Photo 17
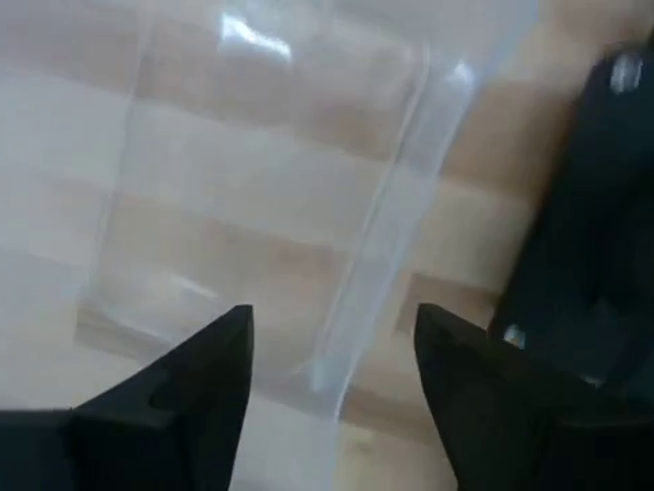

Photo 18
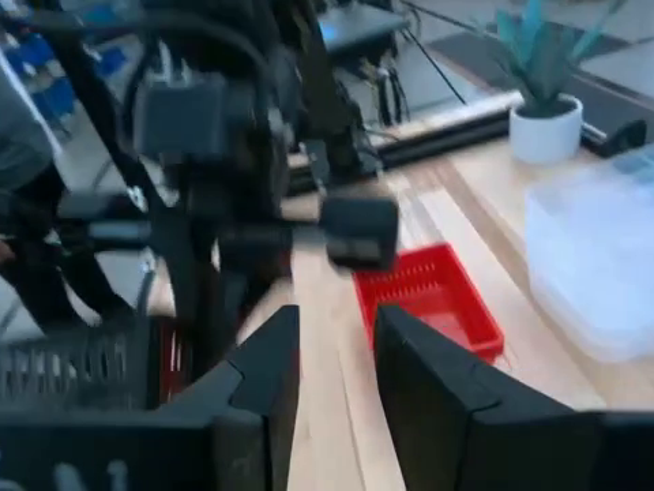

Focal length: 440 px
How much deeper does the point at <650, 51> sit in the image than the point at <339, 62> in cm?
about 202.4 cm
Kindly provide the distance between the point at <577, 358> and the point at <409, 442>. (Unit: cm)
about 43.0 cm
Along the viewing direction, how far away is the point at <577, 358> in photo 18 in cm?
about 44.1 cm
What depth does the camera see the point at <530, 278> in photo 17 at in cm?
about 19.3 cm
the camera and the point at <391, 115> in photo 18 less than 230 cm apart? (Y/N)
Y
